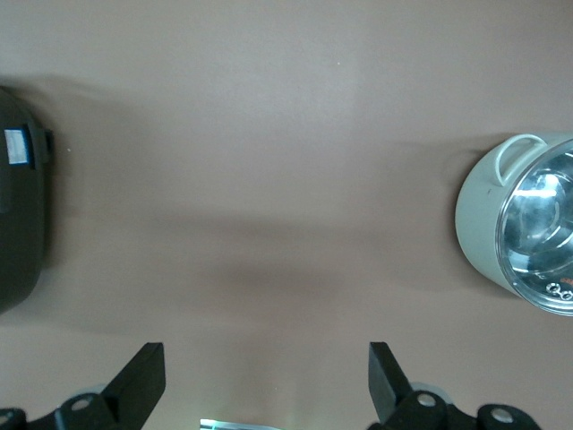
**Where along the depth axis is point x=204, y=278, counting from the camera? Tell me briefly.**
Point x=204, y=278 lies at roughly 588mm from the camera.

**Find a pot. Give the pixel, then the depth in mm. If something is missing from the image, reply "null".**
x=479, y=219, 488mm

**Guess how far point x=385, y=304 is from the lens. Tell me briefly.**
Point x=385, y=304 is at a depth of 601mm.

